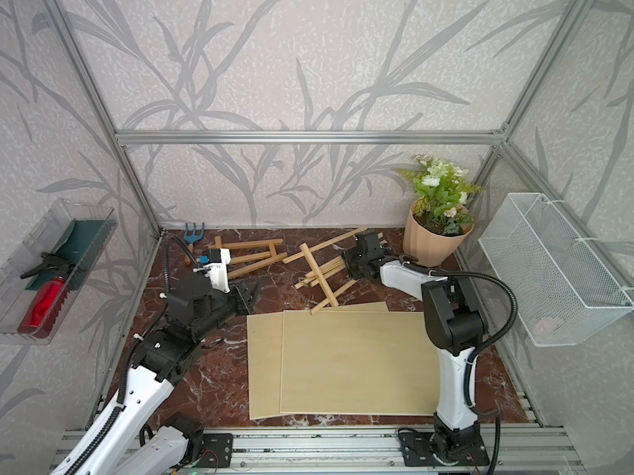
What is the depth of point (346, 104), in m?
0.91
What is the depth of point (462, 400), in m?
0.62
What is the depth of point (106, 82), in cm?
84.8
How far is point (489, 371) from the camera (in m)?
0.88
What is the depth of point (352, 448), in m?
0.77
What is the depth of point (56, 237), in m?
0.75
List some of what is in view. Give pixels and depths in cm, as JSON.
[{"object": "green sheet in tray", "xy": [79, 241], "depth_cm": 78.0}, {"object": "aluminium cage frame", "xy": [503, 147], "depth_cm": 96.3}, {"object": "red spray bottle", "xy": [45, 308], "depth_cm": 58.5}, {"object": "potted plant with flowers", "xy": [439, 221], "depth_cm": 105.4}, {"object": "aluminium base rail", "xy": [269, 462], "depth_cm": 74.2}]
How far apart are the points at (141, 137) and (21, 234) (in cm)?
44.2
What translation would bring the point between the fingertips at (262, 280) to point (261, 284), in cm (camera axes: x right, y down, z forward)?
0.0, 0.8, -1.3
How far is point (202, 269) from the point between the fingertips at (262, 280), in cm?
14.6
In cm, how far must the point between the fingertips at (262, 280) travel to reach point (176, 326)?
22.4
